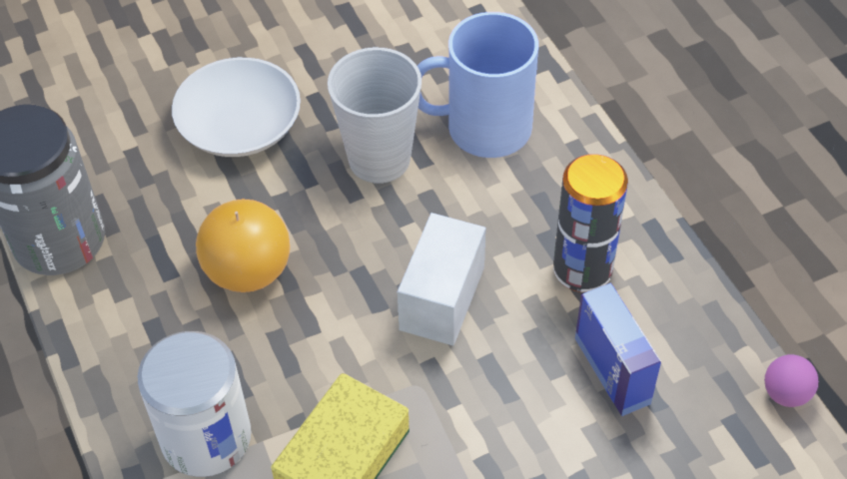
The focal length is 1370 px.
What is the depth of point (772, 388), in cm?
111.2
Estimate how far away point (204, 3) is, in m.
1.42
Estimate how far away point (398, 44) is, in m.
1.38
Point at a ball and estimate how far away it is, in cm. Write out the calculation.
Location: (791, 380)
Edges: (764, 381), (817, 381)
Size in the image = 817 − 764 = 53 px
Real size ≈ 4.2 cm
Distance = focal length × real size / size in the image = 1370 × 4.2 / 53 = 108.6 cm
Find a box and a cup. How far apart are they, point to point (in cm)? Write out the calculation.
Box: pixel (616, 349), depth ≈ 108.6 cm
Cup: pixel (375, 93), depth ≈ 126.8 cm
Offset in the image plane ≈ 29.9 cm
Depth offset = 126.8 − 108.6 = 18.2 cm
Straight-line distance = √(offset in the image plane² + depth offset²) = √(29.9² + 18.2²) = 35.0 cm
